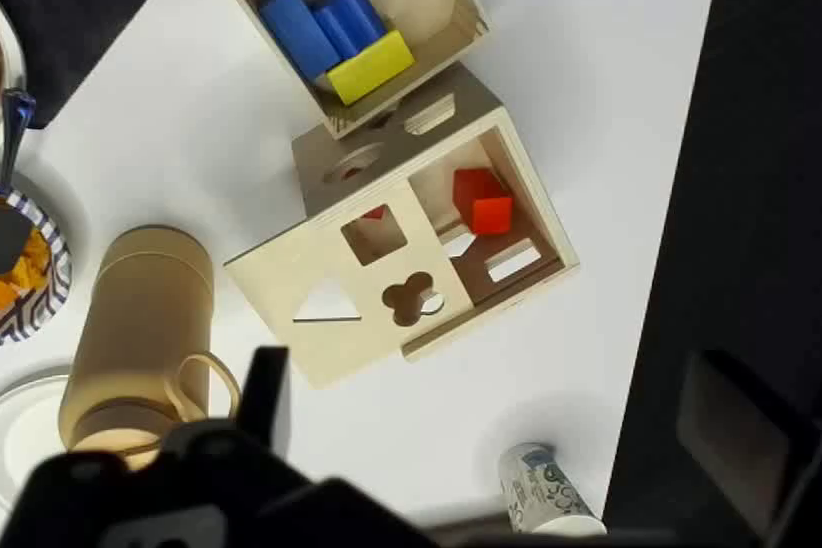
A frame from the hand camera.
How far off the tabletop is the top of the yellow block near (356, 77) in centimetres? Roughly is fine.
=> Approx. 3 cm.
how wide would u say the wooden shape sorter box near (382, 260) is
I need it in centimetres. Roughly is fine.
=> Approx. 20 cm.
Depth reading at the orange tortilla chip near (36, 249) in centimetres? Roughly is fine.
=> Approx. 57 cm.
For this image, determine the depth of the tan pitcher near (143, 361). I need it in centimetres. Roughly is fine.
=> Approx. 45 cm.
